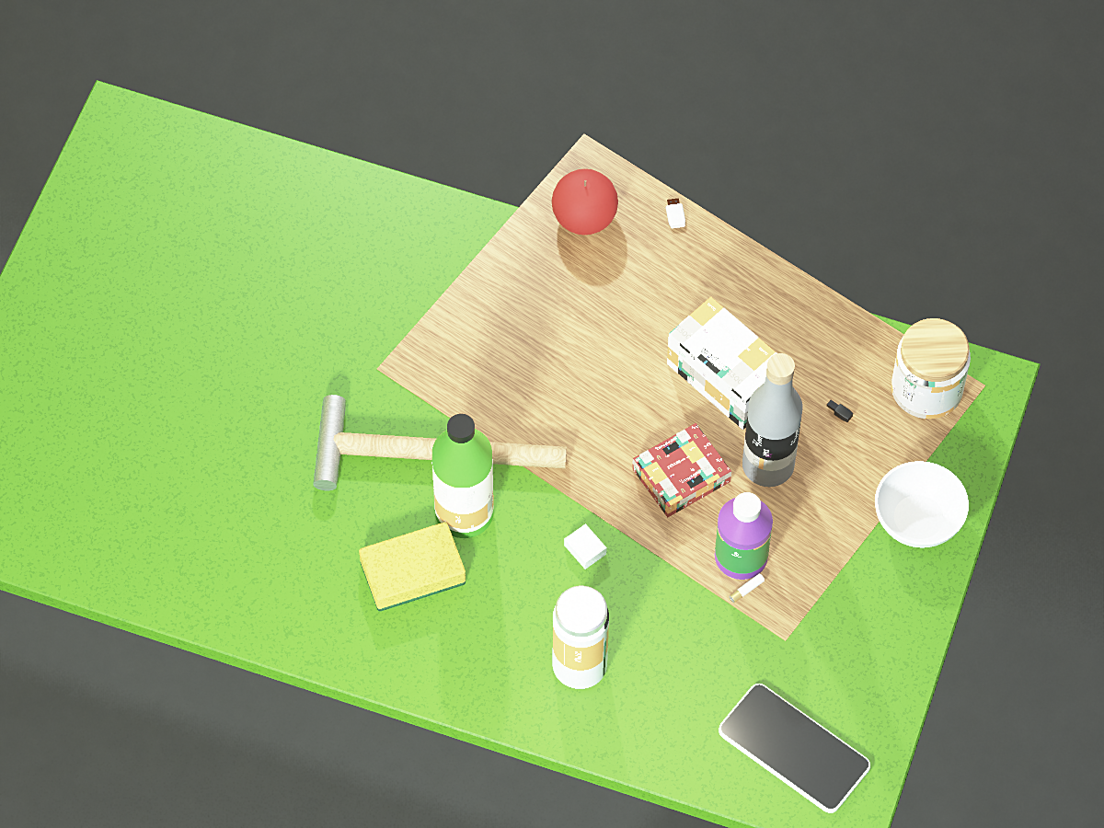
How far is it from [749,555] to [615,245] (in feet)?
1.525

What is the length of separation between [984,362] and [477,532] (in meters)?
0.628

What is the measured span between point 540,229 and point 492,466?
392 mm

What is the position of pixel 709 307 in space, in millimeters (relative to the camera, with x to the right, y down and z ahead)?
(181, -122, 3995)

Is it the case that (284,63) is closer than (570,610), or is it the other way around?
(570,610)

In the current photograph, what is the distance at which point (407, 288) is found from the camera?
4092mm

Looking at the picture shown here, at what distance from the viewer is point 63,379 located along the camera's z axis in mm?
4032

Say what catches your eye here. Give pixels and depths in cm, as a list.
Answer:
- jar [580, 637]: 372.8 cm

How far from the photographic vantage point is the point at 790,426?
3849mm

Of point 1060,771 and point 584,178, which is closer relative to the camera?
point 584,178

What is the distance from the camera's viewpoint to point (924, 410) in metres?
3.988

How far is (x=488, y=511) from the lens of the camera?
390.9cm

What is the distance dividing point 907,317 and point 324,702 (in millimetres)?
981

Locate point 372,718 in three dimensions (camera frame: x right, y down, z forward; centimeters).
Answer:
(-23.4, 39.6, 453.6)

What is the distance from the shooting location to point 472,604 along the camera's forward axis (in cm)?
389.7

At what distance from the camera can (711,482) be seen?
3.939m

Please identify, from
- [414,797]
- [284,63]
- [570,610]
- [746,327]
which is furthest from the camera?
[284,63]

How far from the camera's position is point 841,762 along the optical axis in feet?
12.468
